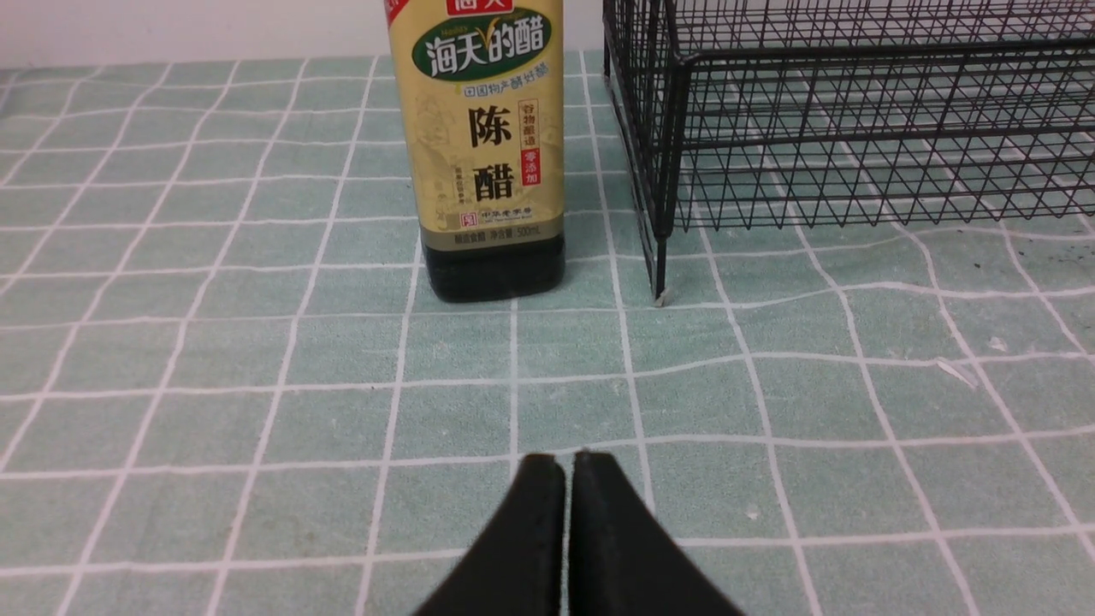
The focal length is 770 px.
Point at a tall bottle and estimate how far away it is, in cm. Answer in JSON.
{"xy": [476, 48], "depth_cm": 28.7}
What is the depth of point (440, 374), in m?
0.321
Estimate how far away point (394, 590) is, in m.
0.249
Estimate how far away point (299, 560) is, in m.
0.255
